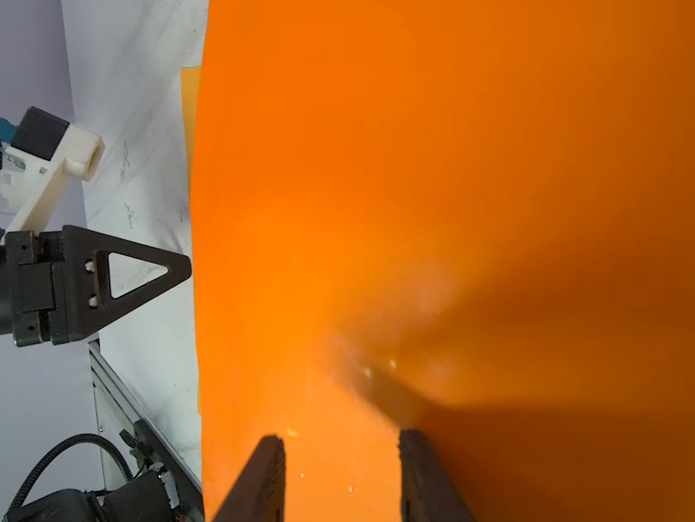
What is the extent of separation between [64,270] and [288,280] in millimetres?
170

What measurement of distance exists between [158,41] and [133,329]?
31.8cm

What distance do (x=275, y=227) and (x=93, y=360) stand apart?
0.64m

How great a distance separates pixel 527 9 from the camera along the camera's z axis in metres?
0.08

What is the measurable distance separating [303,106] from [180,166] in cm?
23.3

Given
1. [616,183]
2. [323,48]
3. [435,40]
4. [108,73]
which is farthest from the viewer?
[108,73]

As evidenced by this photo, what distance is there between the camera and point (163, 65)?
304 mm

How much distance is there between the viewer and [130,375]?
19.75 inches

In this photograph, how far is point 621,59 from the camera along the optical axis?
0.07 m

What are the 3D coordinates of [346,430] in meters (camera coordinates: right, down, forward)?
(-0.001, 0.059, 0.145)

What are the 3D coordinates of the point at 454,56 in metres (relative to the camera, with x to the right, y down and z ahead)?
(0.025, -0.045, 0.087)

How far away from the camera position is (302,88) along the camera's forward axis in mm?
122

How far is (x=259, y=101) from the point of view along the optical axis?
0.460ft

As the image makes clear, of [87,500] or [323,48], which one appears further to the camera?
[87,500]

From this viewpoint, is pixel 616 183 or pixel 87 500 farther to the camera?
pixel 87 500

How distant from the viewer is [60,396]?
61.6cm

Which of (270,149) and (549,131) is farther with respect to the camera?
(270,149)

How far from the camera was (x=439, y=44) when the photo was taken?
89 millimetres

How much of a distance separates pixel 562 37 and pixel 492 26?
0.054ft

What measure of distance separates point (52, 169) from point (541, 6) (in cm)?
29.4

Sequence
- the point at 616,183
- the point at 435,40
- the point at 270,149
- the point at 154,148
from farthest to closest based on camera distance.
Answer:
the point at 154,148 > the point at 270,149 > the point at 435,40 > the point at 616,183

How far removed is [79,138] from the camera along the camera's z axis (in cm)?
25.5

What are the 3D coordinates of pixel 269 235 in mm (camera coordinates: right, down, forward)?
(-30, -10, 145)
